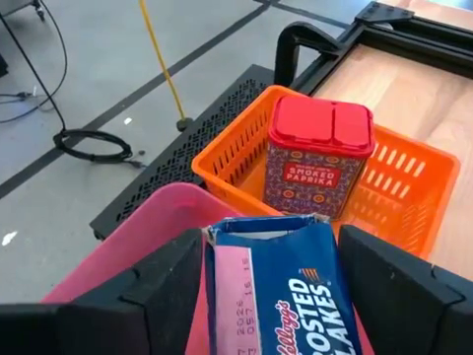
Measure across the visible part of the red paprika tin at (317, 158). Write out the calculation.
True size ≈ 6.1 cm
Edges: (268, 152), (365, 164)
Apparent size = √((365 - 268)² + (164 - 152)²) = 98 px
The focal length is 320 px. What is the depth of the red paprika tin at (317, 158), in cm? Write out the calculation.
Distance from the camera = focal length · true size / apparent size = 320 · 6.1 / 98 = 19.9 cm
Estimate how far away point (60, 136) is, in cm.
120.5
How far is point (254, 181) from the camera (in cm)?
27.0
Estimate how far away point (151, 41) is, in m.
1.98
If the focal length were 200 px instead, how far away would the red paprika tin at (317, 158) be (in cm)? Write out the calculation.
Distance from the camera = focal length · true size / apparent size = 200 · 6.1 / 98 = 12.4 cm
